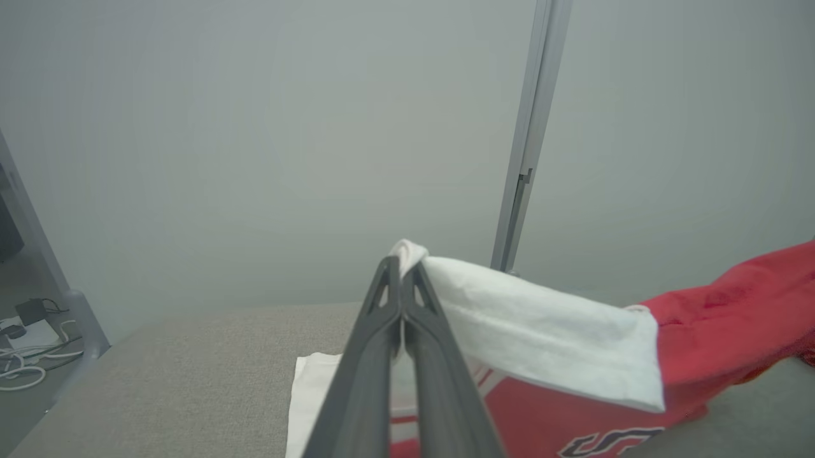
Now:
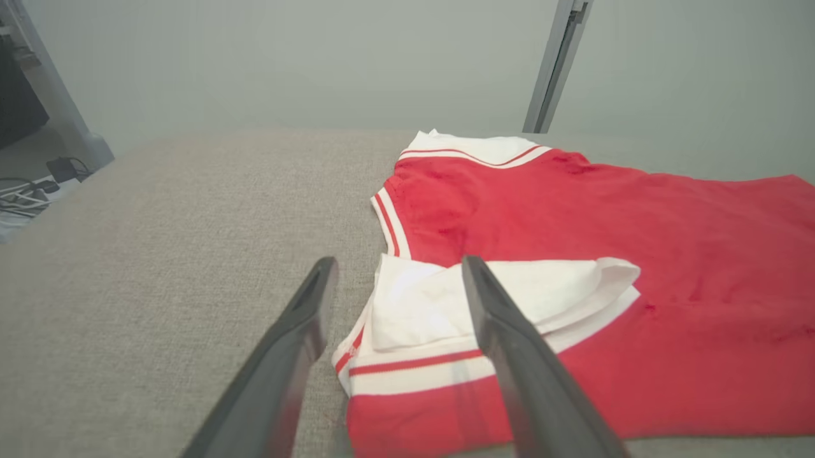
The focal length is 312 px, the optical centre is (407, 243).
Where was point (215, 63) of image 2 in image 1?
[205, 228]
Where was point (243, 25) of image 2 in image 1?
[234, 198]
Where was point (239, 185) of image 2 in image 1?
[232, 419]
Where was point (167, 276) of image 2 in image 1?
out of view
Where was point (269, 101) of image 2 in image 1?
[255, 257]
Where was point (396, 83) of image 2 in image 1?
[374, 237]
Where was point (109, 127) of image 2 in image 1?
[91, 283]
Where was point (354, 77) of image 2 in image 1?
[336, 234]
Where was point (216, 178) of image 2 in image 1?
[208, 407]
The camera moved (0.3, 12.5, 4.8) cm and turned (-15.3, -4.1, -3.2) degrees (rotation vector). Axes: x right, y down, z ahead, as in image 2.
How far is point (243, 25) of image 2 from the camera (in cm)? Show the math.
Match in image 1: (234, 198)
Lens distortion: too large to triangulate
Depth by eye ≈ 55.1 cm
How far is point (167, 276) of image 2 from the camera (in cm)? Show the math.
Match in image 1: out of view, so can't triangulate
Depth by eye ≈ 19.4 cm
